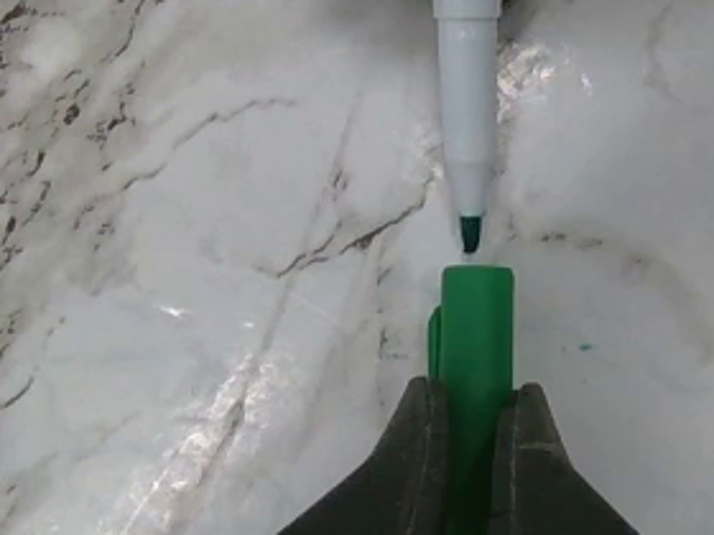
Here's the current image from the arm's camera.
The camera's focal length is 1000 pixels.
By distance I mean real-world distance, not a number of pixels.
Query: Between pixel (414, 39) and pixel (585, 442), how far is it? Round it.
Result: About 7 centimetres apart.
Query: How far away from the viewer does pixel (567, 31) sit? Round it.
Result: Around 16 centimetres.
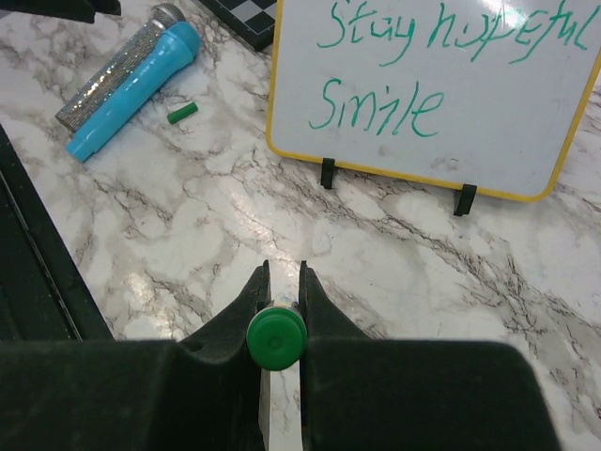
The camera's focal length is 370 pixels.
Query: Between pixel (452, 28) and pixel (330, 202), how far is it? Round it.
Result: About 20 centimetres apart.
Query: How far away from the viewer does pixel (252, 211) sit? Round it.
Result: Around 42 centimetres.
